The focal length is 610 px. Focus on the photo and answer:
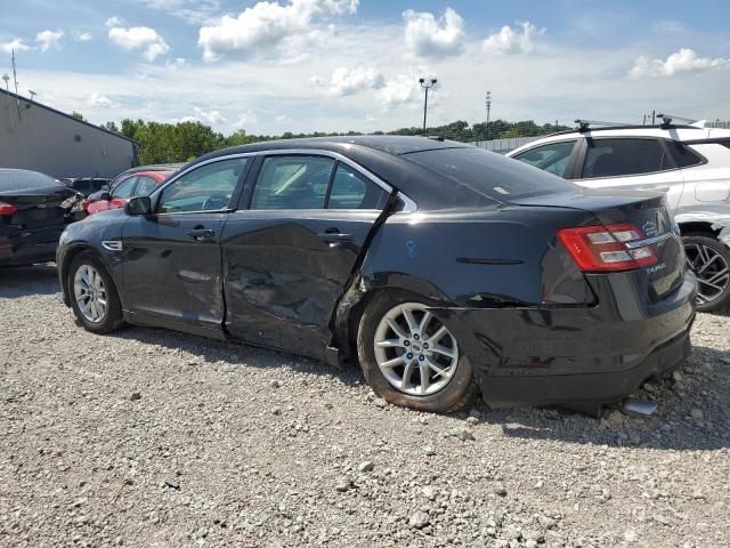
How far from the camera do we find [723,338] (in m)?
4.55

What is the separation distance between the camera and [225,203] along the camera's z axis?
440cm

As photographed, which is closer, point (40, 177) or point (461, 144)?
point (461, 144)

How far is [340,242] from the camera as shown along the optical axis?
366 cm

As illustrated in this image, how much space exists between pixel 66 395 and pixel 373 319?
2.14 meters

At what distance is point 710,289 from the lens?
5.38 meters

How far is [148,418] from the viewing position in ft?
11.8

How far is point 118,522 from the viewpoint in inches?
103

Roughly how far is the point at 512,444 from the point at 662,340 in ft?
3.01

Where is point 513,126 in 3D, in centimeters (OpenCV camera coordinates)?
(718, -712, 2922)

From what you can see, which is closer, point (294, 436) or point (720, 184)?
point (294, 436)

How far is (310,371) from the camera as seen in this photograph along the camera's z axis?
13.8 ft

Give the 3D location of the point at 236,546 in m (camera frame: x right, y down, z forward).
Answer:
(-0.51, 1.09, 2.42)

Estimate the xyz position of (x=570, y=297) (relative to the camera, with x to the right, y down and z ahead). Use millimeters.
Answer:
(998, 113, 2936)

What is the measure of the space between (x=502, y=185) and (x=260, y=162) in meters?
1.76

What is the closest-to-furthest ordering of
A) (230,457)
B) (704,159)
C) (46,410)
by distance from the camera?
(230,457) → (46,410) → (704,159)

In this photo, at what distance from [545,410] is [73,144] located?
40.9 m

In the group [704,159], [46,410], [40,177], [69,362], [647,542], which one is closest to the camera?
[647,542]

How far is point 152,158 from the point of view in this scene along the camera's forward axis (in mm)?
56375

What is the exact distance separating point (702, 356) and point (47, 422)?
423 cm

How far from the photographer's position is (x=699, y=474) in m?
2.76

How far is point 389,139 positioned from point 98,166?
41.9 m

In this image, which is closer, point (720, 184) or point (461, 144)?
point (461, 144)
